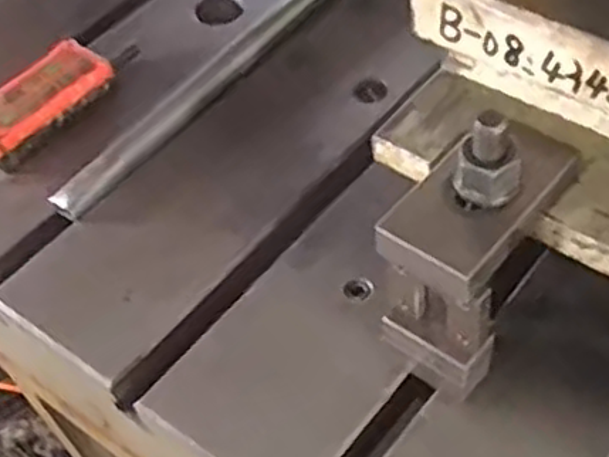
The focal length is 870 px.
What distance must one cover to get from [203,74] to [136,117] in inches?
3.42

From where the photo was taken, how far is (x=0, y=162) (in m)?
0.944

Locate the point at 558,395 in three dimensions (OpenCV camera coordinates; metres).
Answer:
(0.200, 0.131, 0.669)

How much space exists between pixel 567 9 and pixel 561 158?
168 millimetres

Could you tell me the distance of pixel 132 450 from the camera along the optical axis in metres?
1.009

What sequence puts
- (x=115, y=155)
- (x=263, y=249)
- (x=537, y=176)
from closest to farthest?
(x=537, y=176)
(x=263, y=249)
(x=115, y=155)

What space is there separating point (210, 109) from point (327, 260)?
10.39 inches

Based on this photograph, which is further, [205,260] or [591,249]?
[205,260]

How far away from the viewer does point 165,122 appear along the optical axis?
3.183ft

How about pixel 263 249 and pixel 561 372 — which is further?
pixel 263 249

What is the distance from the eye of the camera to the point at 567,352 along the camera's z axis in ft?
2.239

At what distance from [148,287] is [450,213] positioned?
32.7 cm

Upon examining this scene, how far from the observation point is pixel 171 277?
0.836 metres

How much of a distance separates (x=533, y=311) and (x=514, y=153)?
17.7 centimetres

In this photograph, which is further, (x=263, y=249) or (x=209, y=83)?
(x=209, y=83)

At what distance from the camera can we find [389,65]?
99.4 centimetres

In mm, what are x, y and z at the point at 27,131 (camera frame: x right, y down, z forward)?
(-289, -101, 954)

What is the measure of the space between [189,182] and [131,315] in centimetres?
18.4

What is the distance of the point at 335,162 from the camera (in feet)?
2.937

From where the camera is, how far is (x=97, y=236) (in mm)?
881

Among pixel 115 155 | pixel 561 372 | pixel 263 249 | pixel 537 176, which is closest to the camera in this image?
pixel 537 176

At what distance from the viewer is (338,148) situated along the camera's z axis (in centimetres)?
91.1

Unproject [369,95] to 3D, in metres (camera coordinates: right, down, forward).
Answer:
(0.072, -0.144, 0.963)
